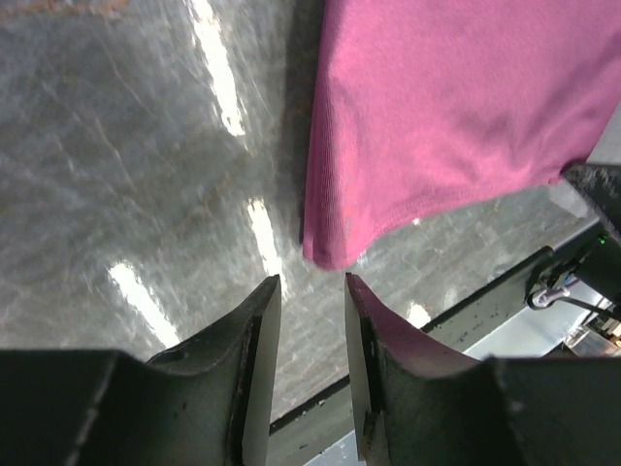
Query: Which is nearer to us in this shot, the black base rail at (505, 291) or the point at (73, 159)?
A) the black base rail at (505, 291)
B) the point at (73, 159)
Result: B)
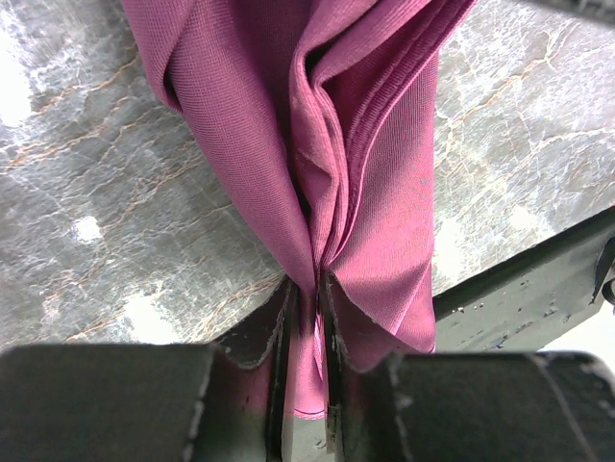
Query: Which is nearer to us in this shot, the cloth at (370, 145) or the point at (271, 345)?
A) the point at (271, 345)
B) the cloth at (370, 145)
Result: A)
